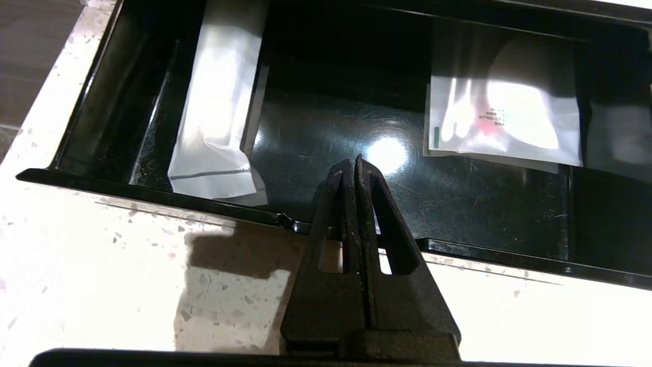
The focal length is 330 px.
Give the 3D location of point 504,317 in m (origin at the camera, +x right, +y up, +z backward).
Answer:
(0.076, -0.055, -0.142)

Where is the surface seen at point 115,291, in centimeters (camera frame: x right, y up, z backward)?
(-9.1, -4.4, -14.1)

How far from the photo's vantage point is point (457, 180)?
0.153 metres

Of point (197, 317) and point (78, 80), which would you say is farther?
point (78, 80)

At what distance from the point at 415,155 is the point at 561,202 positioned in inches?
2.70

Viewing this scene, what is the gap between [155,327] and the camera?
13.7cm

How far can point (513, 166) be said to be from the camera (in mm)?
154

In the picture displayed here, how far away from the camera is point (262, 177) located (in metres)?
0.150

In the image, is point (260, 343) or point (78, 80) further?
point (78, 80)

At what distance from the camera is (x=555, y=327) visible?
0.472 feet

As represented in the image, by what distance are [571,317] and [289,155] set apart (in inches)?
5.66

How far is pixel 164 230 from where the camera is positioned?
0.146 metres

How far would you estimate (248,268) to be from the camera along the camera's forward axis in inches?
5.60

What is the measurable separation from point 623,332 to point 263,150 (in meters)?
0.177

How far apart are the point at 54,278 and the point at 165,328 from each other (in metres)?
0.055

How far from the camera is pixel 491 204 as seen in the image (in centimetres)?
15.1

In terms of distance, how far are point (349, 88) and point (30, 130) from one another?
0.507ft

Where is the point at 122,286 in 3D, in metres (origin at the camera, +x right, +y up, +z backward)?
(-0.088, -0.041, -0.141)

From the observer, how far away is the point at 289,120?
0.158 meters

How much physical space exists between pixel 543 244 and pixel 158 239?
16.8cm
